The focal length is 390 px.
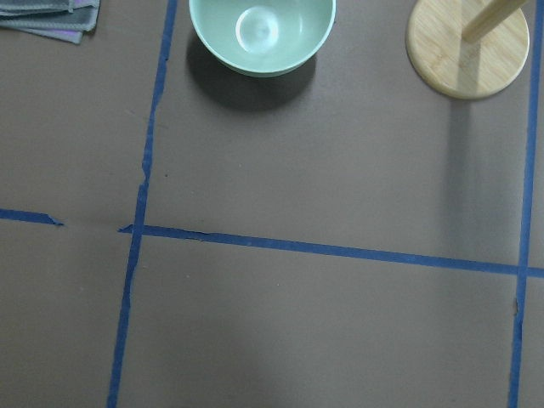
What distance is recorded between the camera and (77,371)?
384 millimetres

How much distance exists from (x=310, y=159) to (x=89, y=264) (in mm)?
247

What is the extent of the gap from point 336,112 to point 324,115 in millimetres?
13

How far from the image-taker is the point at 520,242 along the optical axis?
0.414 meters

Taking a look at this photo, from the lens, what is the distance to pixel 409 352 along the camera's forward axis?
40.1 centimetres

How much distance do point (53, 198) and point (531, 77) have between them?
0.520 meters

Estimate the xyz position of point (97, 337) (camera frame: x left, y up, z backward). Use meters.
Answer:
(0.173, -0.133, -0.387)

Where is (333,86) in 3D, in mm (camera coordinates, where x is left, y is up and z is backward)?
(-64, 123, -415)

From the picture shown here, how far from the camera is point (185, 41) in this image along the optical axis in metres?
0.410

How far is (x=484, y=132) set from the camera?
0.420 metres

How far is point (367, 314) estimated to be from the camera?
401 millimetres

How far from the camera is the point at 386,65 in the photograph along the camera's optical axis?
1.376 feet

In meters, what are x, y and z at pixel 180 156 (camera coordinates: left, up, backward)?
(0.095, 0.047, -0.402)

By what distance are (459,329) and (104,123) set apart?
0.420m

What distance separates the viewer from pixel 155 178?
0.399 meters

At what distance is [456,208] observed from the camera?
0.413 m

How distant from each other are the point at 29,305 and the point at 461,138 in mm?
472

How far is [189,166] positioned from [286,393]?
0.818 feet
